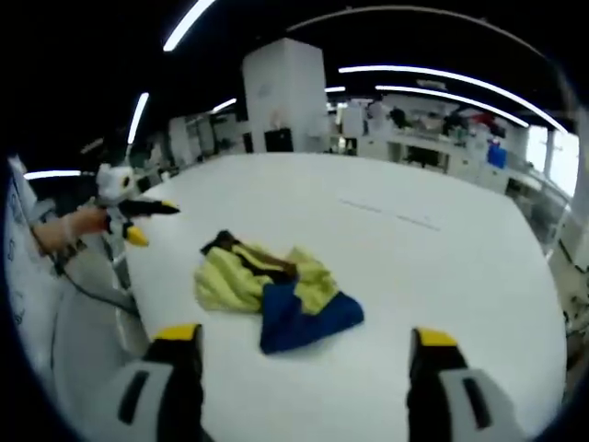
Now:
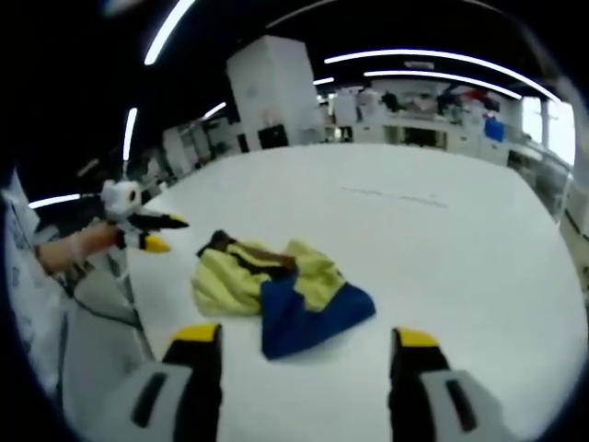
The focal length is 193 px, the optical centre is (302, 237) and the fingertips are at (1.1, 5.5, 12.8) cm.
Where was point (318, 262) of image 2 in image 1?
[317, 271]
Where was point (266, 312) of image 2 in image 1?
[266, 311]
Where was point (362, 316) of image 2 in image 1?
[351, 322]
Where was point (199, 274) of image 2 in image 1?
[203, 270]
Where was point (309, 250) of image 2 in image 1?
[309, 259]
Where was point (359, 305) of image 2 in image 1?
[350, 312]
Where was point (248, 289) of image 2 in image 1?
[251, 289]
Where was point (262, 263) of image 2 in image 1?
[265, 266]
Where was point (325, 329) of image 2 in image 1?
[319, 331]
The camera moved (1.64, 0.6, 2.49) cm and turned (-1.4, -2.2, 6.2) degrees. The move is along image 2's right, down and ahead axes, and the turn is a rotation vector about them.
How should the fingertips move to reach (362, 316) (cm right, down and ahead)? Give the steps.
Same point in image 1: (351, 322)
Lens distortion: small
Without the rotation = (351, 322) rotated by (1.4, 2.2, -6.2) degrees = (367, 311)
Disparity in x = 367 - 362 = 5 px, too small to triangulate
Depth by eye ≈ 21.0 cm
Right of the camera ≈ 7.1 cm
Down from the camera ≈ 9.5 cm
From the fingertips = (right, down, depth) - fingertips = (7.1, 9.5, 21.0) - (1.1, 5.5, 12.8) = (6.0, 4.0, 8.2) cm
Would the fingertips close on that exact spot? no
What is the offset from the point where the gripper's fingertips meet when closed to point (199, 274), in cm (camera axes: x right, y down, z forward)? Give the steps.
Same point in image 1: (203, 270)
Lens distortion: too large to triangulate
Depth by eye ≈ 27.3 cm
Right of the camera ≈ -16.5 cm
Down from the camera ≈ 6.0 cm
From the fingertips = (right, down, depth) - fingertips = (-16.5, 6.0, 27.3) - (1.1, 5.5, 12.8) = (-17.6, 0.5, 14.5) cm
Would the fingertips close on that exact spot? no
